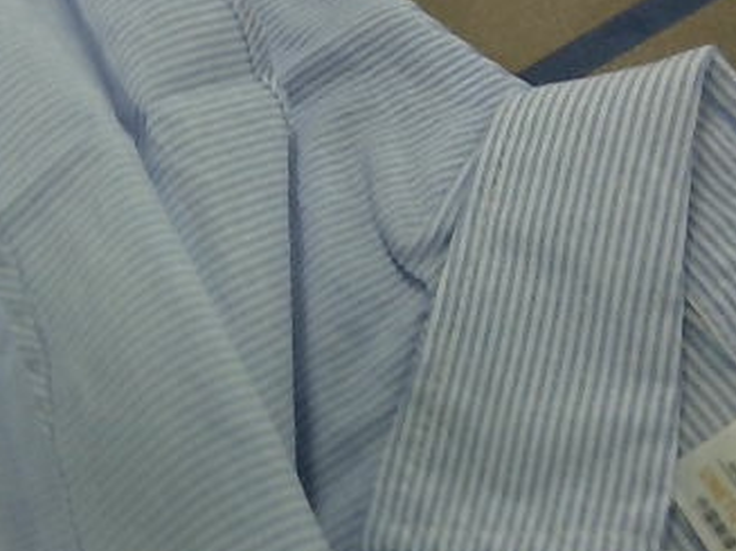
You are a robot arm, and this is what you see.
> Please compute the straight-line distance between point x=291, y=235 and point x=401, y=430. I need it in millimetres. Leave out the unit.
53
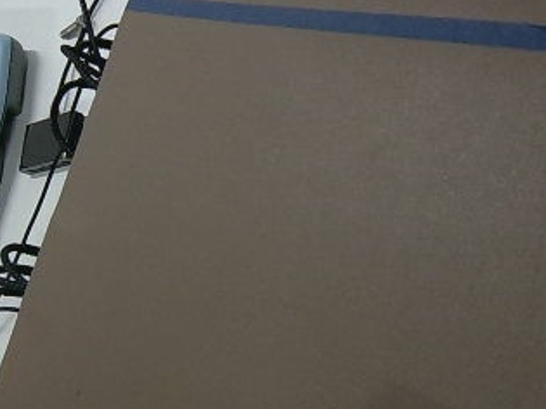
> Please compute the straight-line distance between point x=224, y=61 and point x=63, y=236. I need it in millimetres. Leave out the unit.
145
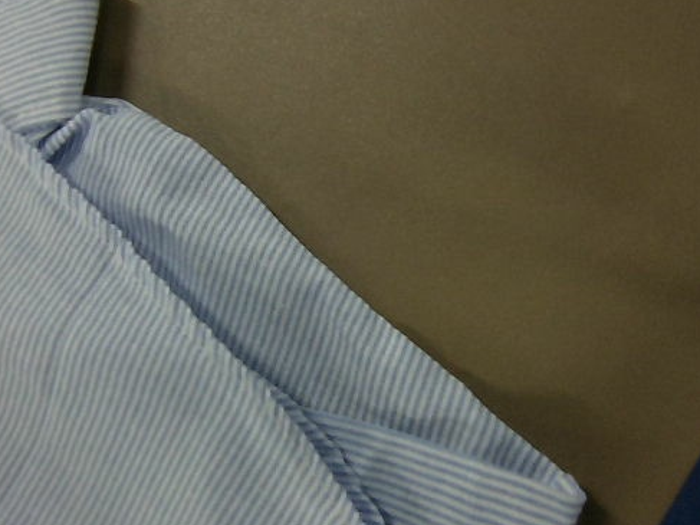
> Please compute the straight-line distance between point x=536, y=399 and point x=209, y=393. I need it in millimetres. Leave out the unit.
84
